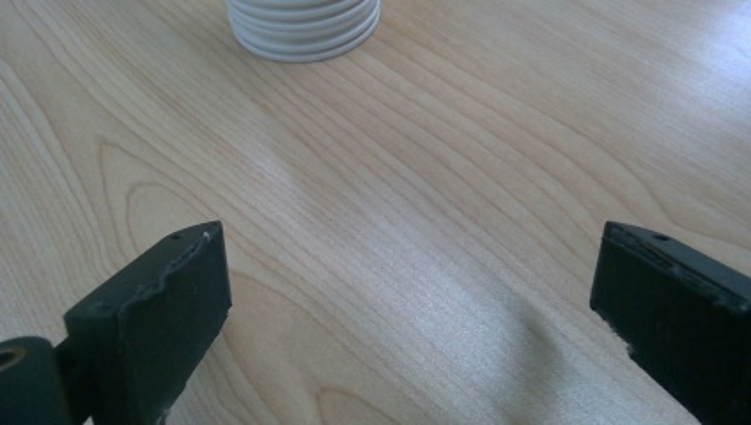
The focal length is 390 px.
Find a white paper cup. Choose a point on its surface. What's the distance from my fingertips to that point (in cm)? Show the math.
Where the fingertips would meet: pixel (405, 234), depth ~ 11.2 cm
White paper cup: pixel (287, 30), depth ~ 16.2 cm
Ahead = object depth - fingertip depth = 16.2 - 11.2 = 5.0 cm
Right of the fingertips ~ -4.5 cm
Down from the fingertips ~ -8.3 cm
Total distance = sqrt(ahead**2 + right**2 + down**2) = sqrt(5.0**2 + (-4.5)**2 + (-8.3)**2) = 10.7 cm
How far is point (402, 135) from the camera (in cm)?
15.1
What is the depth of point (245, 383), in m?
0.106
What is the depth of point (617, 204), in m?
0.135
